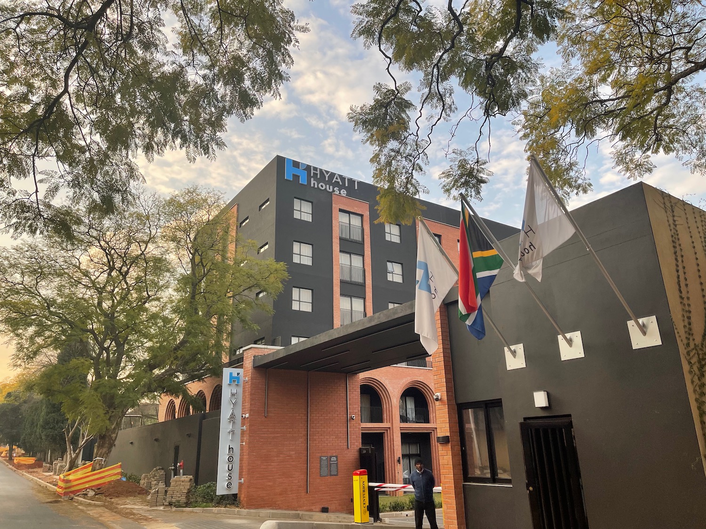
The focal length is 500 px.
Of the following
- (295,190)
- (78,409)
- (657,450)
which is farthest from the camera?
(295,190)

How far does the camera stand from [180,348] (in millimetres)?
21188

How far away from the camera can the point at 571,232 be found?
20.0 ft

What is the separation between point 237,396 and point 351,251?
1265 cm

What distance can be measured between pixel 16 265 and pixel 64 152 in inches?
585

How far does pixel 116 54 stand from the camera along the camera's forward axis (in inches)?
281

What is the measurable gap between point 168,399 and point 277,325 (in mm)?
13043

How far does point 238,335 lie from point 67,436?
16.2 m

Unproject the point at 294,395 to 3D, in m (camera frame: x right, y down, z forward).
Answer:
(-2.24, 5.06, 19.08)

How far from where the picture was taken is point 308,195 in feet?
88.6

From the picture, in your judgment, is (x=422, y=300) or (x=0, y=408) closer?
(x=422, y=300)

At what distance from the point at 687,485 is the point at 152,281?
1980 centimetres

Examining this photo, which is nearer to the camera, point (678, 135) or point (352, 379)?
point (678, 135)

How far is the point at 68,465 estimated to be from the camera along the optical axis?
26.0 meters

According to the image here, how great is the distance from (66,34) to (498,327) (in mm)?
7741

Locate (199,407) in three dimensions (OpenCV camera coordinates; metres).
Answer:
(-7.38, 6.87, 23.80)

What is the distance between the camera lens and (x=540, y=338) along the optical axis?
7637 millimetres

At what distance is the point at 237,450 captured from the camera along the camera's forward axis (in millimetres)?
17172

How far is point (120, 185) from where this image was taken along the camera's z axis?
7.70 metres

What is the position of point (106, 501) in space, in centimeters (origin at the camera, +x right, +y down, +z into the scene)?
(-939, 901, 1884)

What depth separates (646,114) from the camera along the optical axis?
836 centimetres

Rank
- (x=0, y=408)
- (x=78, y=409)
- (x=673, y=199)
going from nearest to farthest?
(x=673, y=199) < (x=78, y=409) < (x=0, y=408)

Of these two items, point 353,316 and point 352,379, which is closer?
point 352,379
